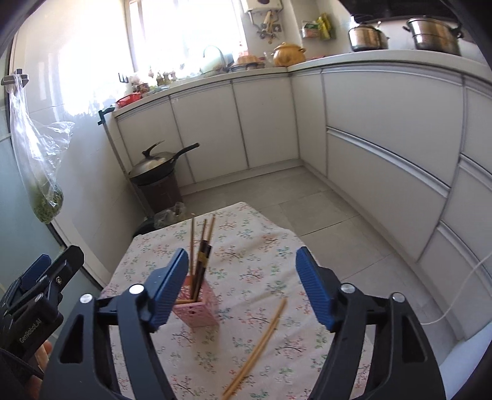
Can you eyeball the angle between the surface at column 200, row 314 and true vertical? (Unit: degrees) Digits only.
3
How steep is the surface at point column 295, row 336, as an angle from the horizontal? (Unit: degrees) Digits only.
0
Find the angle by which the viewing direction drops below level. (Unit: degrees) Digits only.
33
